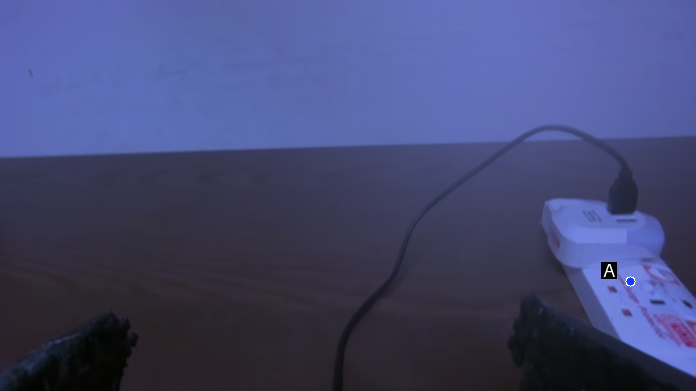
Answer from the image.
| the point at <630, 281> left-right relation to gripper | right |
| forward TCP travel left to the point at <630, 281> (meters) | 0.161 |
